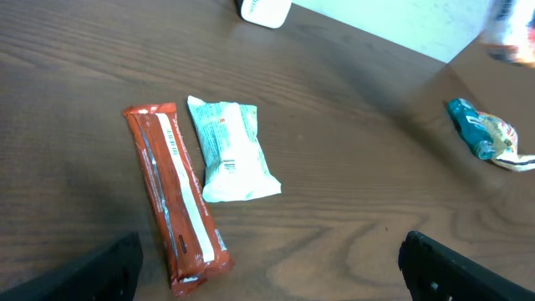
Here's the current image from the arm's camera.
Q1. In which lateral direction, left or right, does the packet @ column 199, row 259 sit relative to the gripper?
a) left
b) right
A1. a)

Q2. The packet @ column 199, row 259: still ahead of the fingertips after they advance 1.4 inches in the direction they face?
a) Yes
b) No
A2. a)

